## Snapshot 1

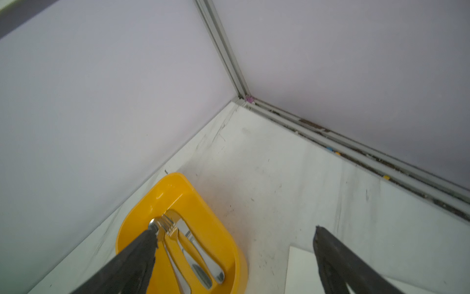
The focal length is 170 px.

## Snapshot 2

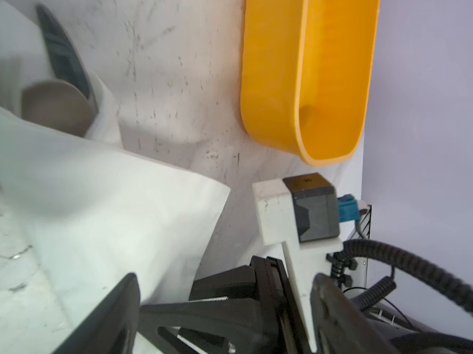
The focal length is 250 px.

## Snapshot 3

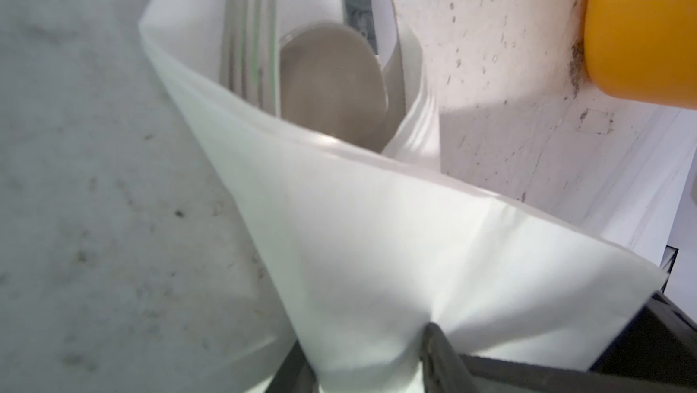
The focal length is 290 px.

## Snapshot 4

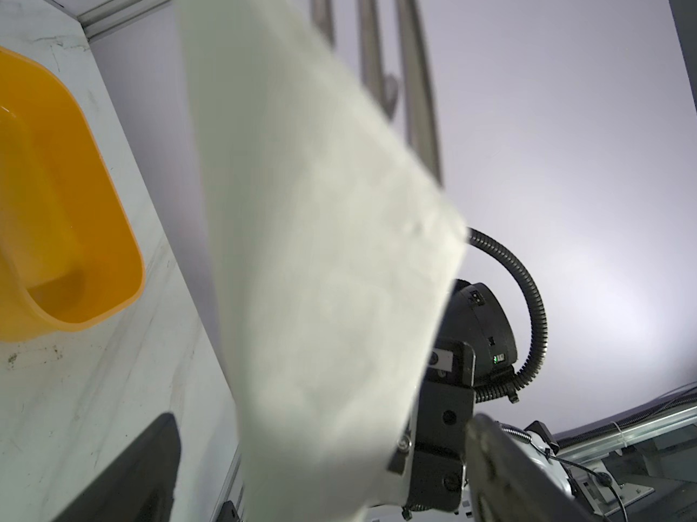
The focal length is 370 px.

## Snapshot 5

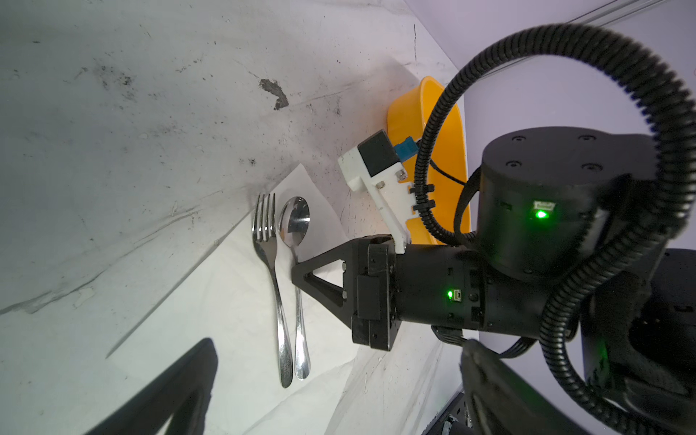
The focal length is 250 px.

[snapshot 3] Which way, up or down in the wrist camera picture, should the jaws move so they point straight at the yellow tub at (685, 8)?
up
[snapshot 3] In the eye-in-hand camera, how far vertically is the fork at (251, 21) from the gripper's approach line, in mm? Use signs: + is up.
87
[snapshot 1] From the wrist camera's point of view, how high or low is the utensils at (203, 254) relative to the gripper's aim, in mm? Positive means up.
-197
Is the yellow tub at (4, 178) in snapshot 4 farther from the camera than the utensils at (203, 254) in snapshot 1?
Yes
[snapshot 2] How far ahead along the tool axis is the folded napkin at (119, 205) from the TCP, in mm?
62
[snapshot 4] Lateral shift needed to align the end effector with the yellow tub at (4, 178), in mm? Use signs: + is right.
-317
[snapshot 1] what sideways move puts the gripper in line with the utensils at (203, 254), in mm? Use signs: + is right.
-47
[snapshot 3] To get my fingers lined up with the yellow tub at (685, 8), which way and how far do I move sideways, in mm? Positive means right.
112
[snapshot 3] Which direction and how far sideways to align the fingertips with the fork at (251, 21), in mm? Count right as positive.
-25
